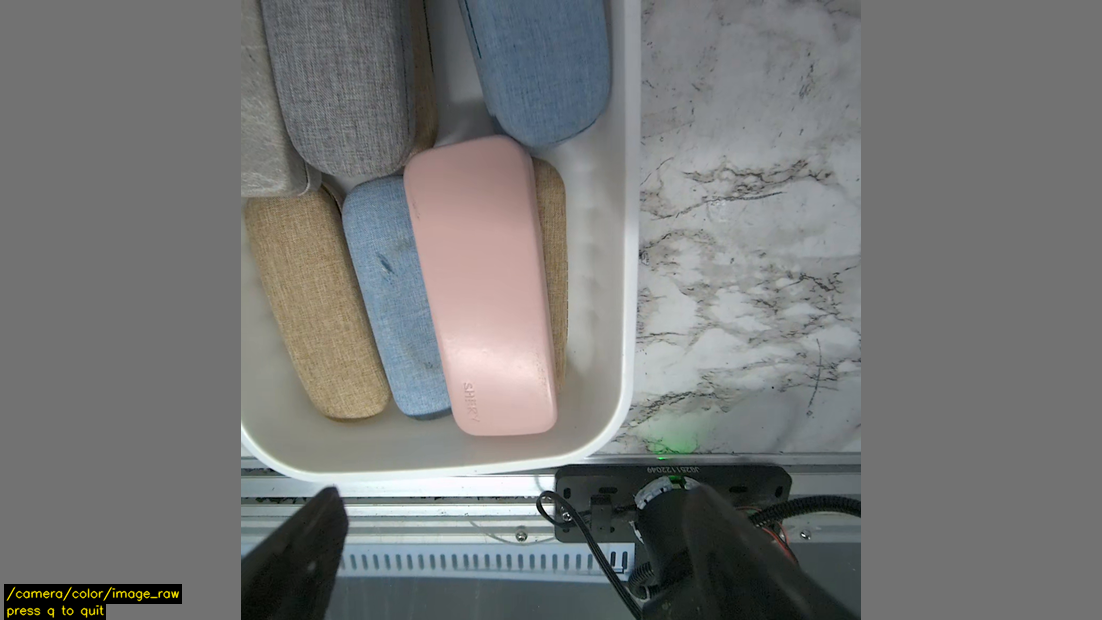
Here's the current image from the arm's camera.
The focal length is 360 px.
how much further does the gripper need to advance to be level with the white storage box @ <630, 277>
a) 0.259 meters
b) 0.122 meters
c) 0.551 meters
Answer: b) 0.122 meters
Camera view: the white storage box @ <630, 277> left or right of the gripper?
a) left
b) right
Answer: b) right
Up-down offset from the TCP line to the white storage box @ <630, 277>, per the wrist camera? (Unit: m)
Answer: 0.016 meters up
